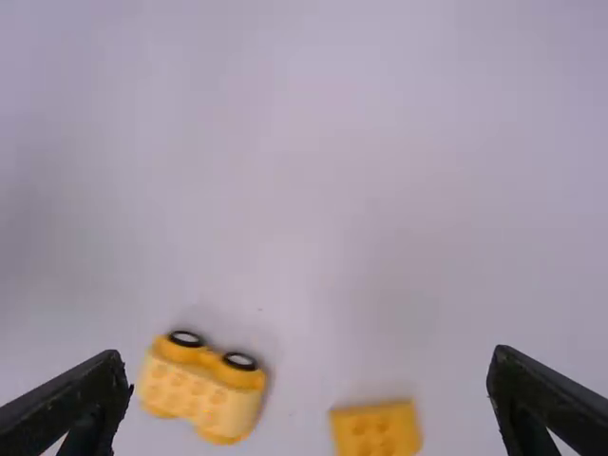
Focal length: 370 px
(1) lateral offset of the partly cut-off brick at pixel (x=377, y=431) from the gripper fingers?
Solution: It's 4.8 centimetres to the right.
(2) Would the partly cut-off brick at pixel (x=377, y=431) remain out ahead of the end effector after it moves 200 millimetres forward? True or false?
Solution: false
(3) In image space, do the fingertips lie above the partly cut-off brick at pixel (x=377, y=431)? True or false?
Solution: True.
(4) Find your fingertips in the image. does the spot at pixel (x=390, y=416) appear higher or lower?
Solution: In the image, the spot at pixel (x=390, y=416) appears lower than the fingertips.
